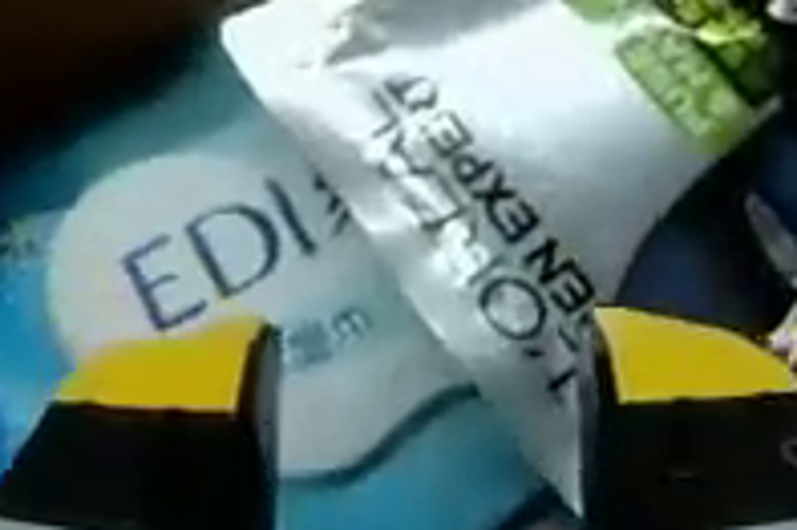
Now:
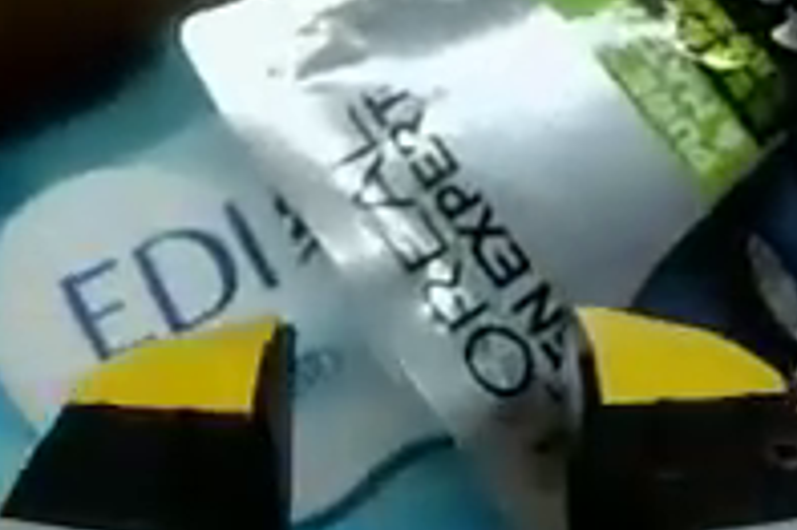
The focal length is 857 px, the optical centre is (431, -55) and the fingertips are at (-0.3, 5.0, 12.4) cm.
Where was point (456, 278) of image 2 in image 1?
[473, 236]
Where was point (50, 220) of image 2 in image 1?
[108, 205]
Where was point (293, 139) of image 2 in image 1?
[328, 120]
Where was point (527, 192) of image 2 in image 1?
[536, 159]
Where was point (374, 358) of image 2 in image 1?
[403, 312]
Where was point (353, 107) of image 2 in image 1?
[377, 90]
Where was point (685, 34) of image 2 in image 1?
[681, 12]
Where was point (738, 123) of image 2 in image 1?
[731, 90]
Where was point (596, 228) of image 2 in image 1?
[600, 189]
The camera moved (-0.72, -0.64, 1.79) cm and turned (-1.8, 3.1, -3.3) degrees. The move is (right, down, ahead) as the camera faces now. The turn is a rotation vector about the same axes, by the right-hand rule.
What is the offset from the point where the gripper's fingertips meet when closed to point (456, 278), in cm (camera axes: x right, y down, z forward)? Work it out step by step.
Match in image 1: (473, 236)
Lens distortion: too large to triangulate
Depth ~ 13.4 cm
Right of the camera ~ 0.4 cm
Down from the camera ~ 5.5 cm
Offset = (right, down, depth) - fingertips = (0.4, 5.5, 13.4) - (-0.3, 5.0, 12.4) = (0.7, 0.5, 1.0) cm
Would the fingertips close on that exact spot? maybe
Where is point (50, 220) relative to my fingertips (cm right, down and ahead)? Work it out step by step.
Match in image 1: (108, 205)
Lens distortion: too large to triangulate
Depth ~ 13.5 cm
Right of the camera ~ -6.7 cm
Down from the camera ~ 4.9 cm
Offset = (right, down, depth) - fingertips = (-6.7, 4.9, 13.5) - (-0.3, 5.0, 12.4) = (-6.4, -0.1, 1.1) cm
Would the fingertips close on that exact spot? no
